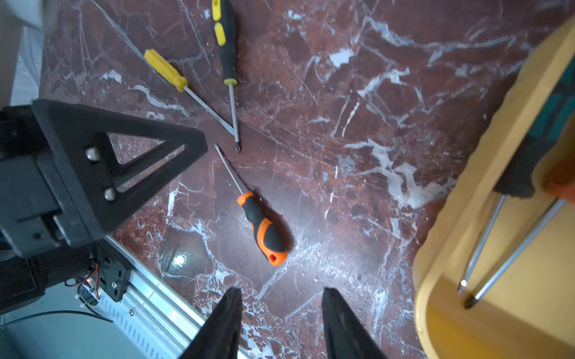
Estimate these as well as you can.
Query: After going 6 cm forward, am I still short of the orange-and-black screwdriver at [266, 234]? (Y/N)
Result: Y
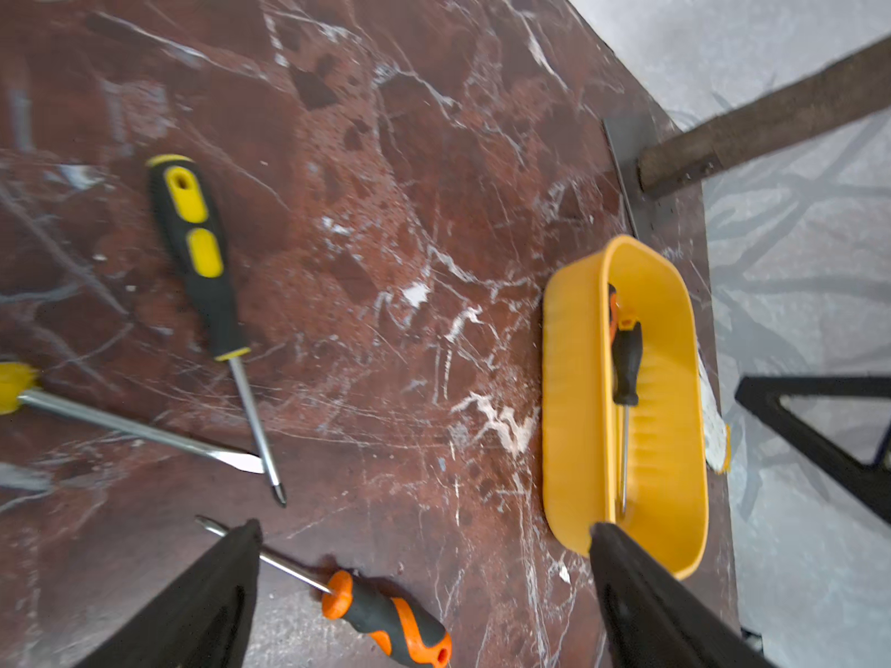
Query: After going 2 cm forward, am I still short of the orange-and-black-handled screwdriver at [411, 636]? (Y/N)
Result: Y
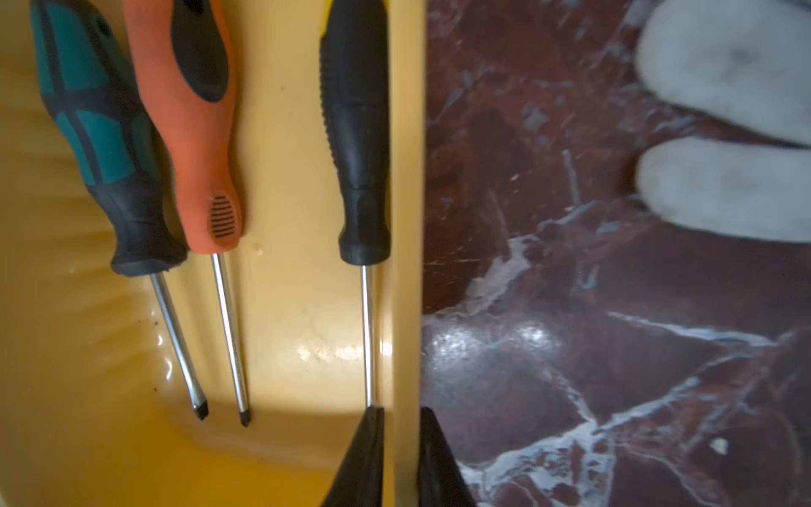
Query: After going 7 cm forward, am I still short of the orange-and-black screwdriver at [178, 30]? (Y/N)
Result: N
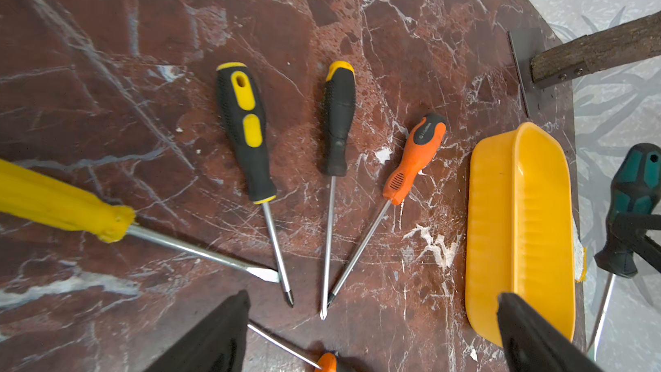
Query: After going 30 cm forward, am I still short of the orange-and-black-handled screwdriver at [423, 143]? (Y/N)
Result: N
